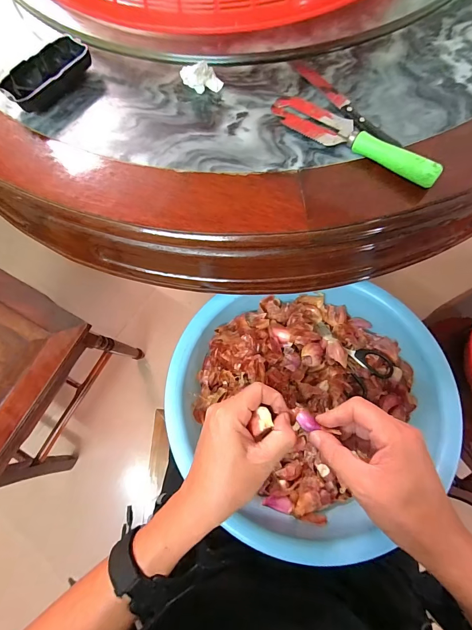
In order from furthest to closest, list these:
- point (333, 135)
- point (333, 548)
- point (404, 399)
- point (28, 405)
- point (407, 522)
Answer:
point (28, 405) → point (404, 399) → point (333, 135) → point (333, 548) → point (407, 522)

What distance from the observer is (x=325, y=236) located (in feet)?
1.102

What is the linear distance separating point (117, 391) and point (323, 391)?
83.8 cm

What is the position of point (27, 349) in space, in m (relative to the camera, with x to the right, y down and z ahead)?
(-0.445, 0.074, 0.691)

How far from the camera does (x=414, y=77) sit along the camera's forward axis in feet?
1.278

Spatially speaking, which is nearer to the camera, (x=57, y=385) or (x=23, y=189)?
(x=23, y=189)

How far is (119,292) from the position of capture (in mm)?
1284

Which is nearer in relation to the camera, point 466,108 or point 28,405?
point 466,108

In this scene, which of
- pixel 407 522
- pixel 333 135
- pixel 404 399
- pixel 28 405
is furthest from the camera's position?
pixel 28 405

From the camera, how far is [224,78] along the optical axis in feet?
1.313

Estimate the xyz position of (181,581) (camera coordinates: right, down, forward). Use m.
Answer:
(-0.050, 0.244, 0.298)

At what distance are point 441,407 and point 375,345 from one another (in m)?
0.110

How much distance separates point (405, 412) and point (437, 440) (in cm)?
6.7

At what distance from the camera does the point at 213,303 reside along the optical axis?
457 millimetres

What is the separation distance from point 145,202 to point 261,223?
12.8 centimetres

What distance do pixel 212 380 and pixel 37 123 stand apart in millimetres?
389

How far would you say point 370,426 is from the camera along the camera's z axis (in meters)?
0.274

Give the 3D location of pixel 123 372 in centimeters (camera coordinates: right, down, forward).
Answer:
(-36.8, 18.8, 106.0)

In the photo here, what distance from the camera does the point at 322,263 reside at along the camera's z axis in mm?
399

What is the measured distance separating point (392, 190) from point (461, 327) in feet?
1.598

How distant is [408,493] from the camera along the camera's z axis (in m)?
0.247

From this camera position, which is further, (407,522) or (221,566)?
(221,566)

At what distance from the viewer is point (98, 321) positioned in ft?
3.794
